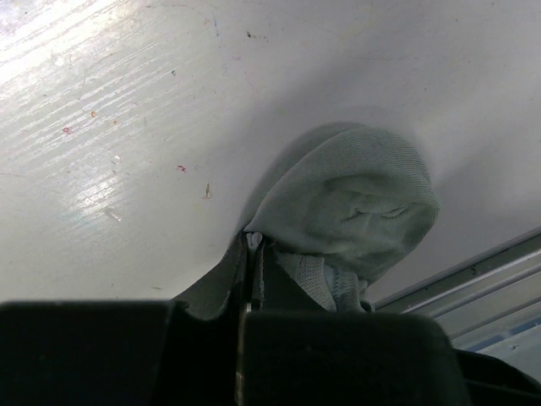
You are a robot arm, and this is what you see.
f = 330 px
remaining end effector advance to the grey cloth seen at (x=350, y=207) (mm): 10
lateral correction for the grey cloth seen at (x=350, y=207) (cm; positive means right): +4.1
